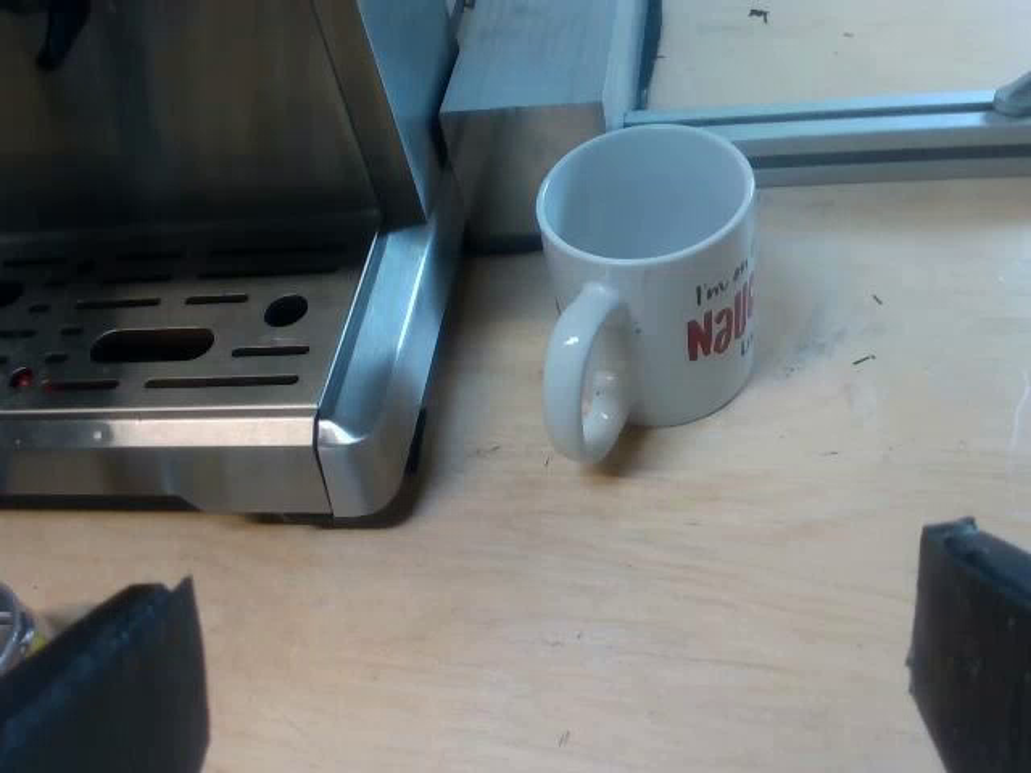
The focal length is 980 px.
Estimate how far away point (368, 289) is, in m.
0.419
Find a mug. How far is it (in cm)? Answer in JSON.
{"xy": [646, 210], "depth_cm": 41.4}
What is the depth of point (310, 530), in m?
0.411
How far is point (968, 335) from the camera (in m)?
0.419
